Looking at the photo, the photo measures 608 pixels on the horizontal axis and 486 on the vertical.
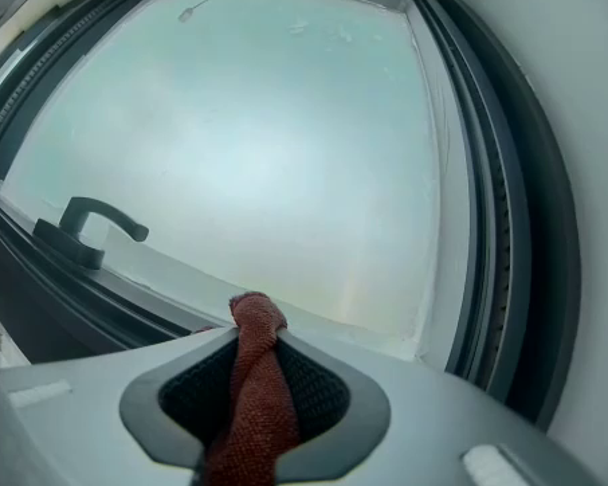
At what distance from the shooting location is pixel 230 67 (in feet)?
0.726

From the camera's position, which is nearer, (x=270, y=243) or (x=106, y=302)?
(x=106, y=302)

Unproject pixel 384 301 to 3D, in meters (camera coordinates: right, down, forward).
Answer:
(0.079, 0.056, 0.195)

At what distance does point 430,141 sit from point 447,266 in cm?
16.0

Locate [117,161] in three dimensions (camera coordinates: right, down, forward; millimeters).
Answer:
(-228, -102, 174)

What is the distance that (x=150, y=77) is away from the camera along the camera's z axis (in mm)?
204

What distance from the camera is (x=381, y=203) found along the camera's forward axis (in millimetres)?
212

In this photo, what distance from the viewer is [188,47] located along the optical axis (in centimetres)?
22.5

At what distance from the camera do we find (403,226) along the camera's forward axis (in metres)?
0.211

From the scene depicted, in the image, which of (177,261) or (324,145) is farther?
(324,145)

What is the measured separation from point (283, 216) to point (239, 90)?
18.4cm

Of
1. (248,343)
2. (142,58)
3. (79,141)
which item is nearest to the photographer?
(248,343)

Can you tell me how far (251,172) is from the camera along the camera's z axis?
0.196 metres

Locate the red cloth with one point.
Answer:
[250, 412]

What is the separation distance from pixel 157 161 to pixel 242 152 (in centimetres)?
10.1

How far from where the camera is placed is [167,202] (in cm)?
17.7

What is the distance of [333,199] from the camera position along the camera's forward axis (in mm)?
205

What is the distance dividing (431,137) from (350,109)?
0.113 meters
